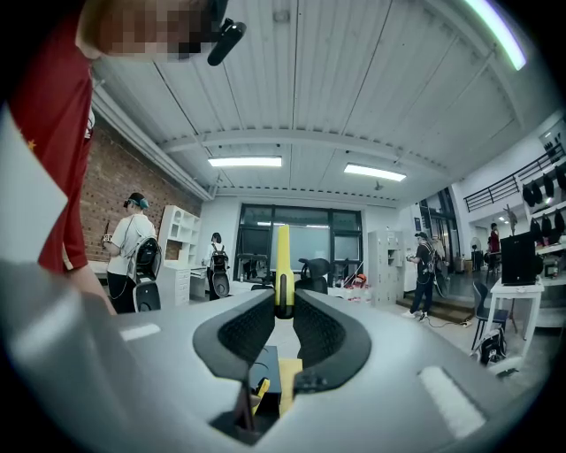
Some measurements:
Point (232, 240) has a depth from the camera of three hundred forty-three centimetres.
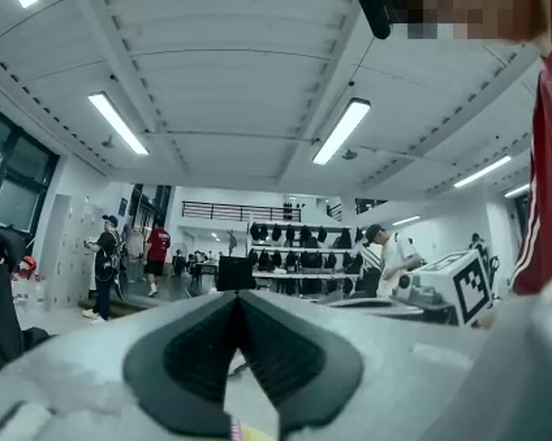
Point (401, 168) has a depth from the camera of three hundred twenty-one centimetres.
